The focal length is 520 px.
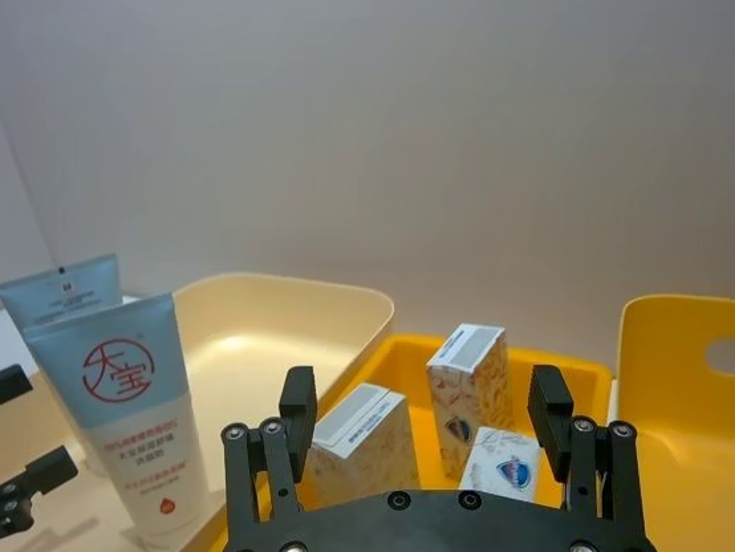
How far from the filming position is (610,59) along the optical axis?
1.235 feet

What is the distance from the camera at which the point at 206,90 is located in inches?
22.03

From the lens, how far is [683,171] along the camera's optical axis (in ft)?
1.258

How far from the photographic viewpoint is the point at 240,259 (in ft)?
2.094

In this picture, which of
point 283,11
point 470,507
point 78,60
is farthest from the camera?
point 78,60

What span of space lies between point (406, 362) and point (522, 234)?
6.09 inches

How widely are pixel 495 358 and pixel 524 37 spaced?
248mm

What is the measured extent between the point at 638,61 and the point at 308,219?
34.0cm

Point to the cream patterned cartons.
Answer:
(470, 374)

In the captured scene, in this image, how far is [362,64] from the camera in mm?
467

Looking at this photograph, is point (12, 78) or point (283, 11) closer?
point (283, 11)

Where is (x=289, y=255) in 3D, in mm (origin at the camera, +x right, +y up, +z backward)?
(-87, 23, -598)

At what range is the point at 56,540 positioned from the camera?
14.98 inches

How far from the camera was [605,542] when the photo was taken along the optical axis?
104 millimetres

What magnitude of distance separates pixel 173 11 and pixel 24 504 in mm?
476

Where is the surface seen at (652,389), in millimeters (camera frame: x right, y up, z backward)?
(220, -88, -391)

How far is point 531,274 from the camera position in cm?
47.4

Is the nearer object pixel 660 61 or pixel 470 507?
pixel 470 507
